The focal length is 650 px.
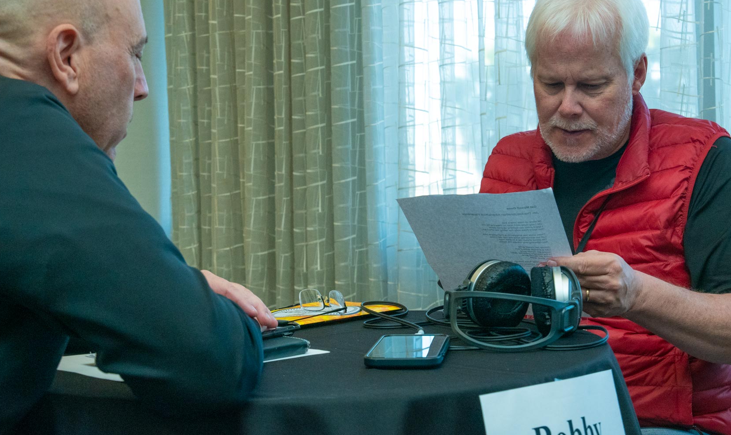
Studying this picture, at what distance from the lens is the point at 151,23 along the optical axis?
278 centimetres

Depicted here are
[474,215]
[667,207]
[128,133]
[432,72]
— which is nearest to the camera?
[474,215]

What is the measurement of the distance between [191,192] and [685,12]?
6.05ft

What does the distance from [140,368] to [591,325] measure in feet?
2.45

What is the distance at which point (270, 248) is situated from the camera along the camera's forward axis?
8.26 feet

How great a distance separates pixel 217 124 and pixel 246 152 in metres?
0.19

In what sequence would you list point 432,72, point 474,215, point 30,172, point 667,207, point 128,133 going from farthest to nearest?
point 128,133
point 432,72
point 667,207
point 474,215
point 30,172

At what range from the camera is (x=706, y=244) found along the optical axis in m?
1.20

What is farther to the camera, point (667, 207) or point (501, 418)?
point (667, 207)

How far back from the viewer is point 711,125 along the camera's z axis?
4.39 feet

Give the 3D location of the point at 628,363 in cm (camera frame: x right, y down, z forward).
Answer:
(48, 27, 121)

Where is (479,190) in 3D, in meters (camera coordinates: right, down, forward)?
(0.32, -0.08, 1.82)

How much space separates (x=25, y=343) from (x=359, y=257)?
63.9 inches

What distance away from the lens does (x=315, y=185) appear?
2.34 m

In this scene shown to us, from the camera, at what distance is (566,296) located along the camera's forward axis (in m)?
0.94

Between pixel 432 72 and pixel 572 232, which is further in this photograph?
pixel 432 72

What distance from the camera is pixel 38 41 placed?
0.84 m

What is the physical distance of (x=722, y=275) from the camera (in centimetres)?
117

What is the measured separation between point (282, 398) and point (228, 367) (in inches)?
3.0

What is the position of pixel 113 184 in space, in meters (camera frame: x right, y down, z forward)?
(-0.26, -0.04, 0.68)

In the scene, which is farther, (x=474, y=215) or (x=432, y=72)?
(x=432, y=72)

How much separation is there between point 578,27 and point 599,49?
0.06 meters

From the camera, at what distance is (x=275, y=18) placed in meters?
2.41
